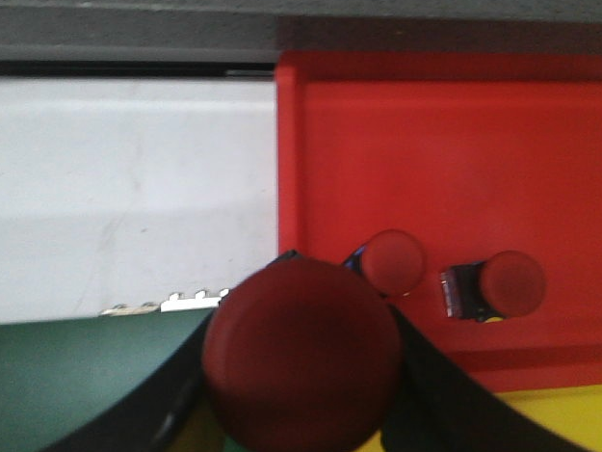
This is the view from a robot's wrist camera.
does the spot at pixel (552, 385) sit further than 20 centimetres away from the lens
Yes.
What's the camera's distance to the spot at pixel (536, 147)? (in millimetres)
380 millimetres.
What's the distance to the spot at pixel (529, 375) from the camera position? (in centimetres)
31.2 centimetres.
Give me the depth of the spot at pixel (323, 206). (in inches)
13.9 inches.
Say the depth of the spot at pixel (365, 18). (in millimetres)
289 millimetres.
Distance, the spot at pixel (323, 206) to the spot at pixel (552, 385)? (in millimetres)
190 millimetres.
